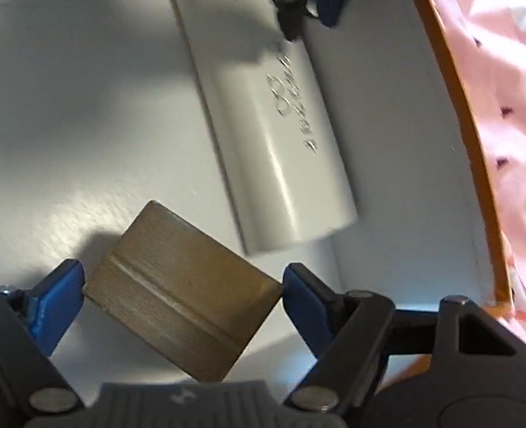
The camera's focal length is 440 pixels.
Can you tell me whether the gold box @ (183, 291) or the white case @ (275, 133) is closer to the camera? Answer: The gold box
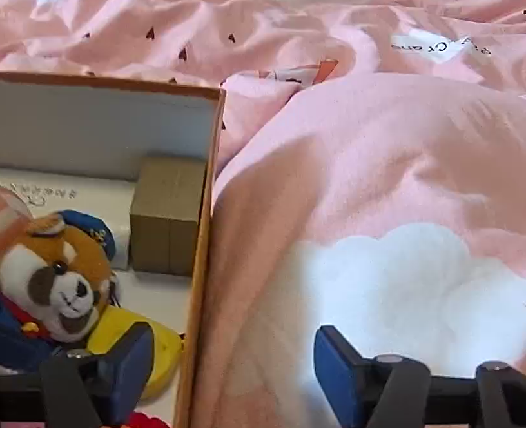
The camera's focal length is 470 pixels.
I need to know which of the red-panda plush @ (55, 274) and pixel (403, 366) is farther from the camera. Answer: The red-panda plush @ (55, 274)
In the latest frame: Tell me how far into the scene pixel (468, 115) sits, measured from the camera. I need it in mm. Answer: 339 mm
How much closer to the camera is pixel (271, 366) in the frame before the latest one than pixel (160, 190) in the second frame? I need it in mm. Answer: 91 mm
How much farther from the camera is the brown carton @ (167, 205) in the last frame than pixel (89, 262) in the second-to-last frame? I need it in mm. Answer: 99 mm
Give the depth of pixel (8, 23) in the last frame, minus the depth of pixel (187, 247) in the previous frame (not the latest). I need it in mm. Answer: 346 mm
